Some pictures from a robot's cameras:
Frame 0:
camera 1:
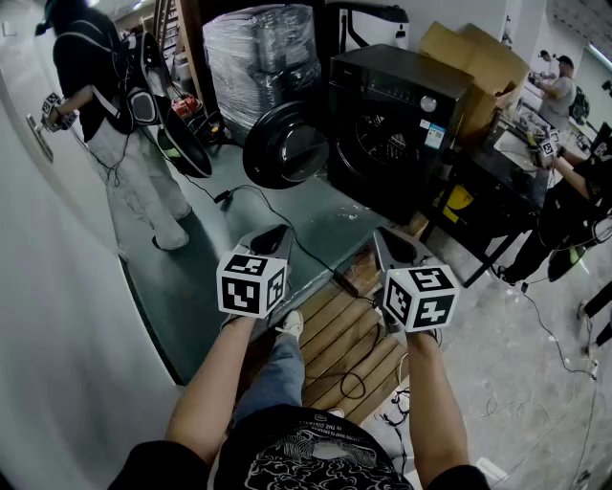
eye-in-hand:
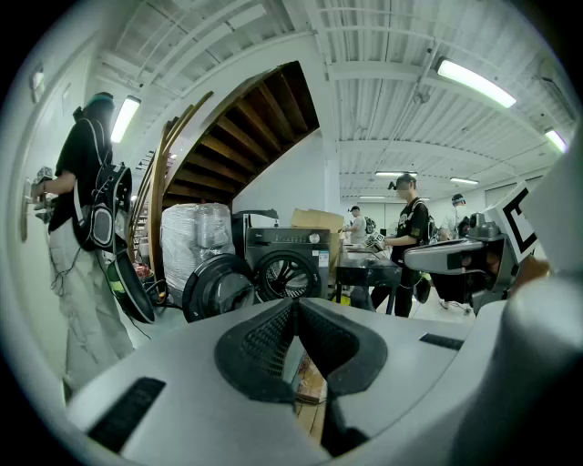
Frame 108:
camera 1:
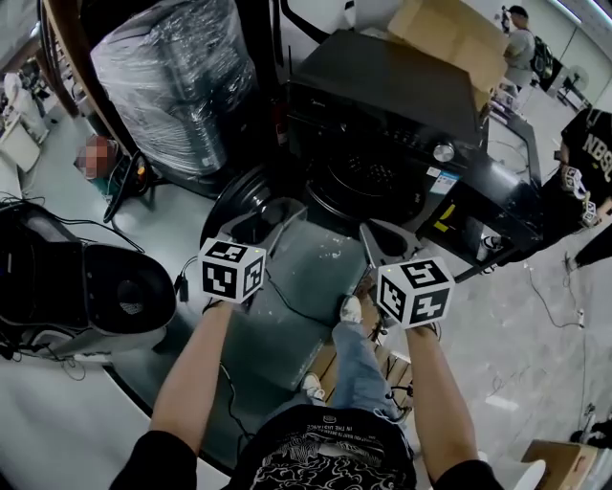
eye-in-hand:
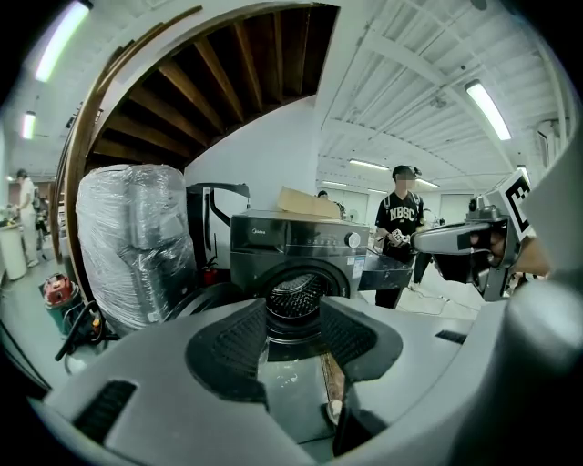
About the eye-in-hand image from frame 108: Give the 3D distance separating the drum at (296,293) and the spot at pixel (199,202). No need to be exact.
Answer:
The distance is about 45 in.
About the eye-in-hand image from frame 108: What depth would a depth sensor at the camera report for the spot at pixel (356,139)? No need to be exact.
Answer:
Close to 101 in.
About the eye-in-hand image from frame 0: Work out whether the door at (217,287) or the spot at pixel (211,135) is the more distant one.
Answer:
Looks like the spot at pixel (211,135).
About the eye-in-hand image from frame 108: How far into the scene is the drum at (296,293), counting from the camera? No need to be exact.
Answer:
Roughly 36 in.
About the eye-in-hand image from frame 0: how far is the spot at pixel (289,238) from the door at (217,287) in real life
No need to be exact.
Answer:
I'd say 20 in.
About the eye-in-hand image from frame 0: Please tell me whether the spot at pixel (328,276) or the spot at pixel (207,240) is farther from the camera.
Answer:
The spot at pixel (207,240) is the more distant one.
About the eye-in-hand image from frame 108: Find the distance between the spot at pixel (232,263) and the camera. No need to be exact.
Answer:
Looks like 19 in.
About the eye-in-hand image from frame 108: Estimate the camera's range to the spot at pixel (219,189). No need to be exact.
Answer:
About 44 in from the camera.
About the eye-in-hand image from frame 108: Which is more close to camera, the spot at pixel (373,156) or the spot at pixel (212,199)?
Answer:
Should be the spot at pixel (212,199).
